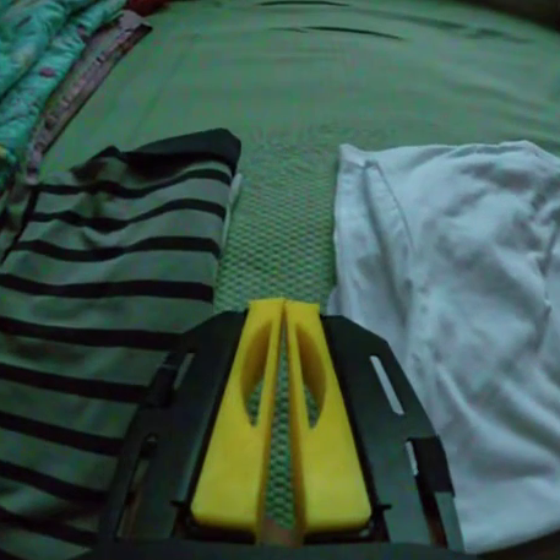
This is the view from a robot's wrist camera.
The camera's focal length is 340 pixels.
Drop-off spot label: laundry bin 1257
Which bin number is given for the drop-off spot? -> The drop-off spot is laundry bin 1257.
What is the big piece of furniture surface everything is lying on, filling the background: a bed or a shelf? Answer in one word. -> Bed
Between the green bed cover at [378, 70] and the surface at [226, 332], which is further from where the shot was taken? Reply in plain English. -> Of the pair the surface at [226, 332] and the green bed cover at [378, 70], the one farther out is the green bed cover at [378, 70].
When you look at this picture and think about how far things are from the camera, which would you say is nearer, the surface at [452, 202] or the surface at [49, 534]? Reply in plain English. -> Of the surface at [452, 202] and the surface at [49, 534], nearest the camera position is the surface at [49, 534].
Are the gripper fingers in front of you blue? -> No, they're yellow.
what is distance of the surface at [235, 262] to the camera
Report lengths in inches. Reply in plain English. -> Looking through the camera, the surface at [235, 262] is about 10.1 in away.
How much distance separates the camera from the white t-shirt at [484, 326] (inches)? Reply in plain English. -> The photo places the white t-shirt at [484, 326] at a depth of 8.9 in.
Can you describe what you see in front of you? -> A striped garment lies on the left and a white one on the right, both on a green cover. Your yellow and black gripper reaches in between them, and some teal patterned fabric sits in the top left corner.
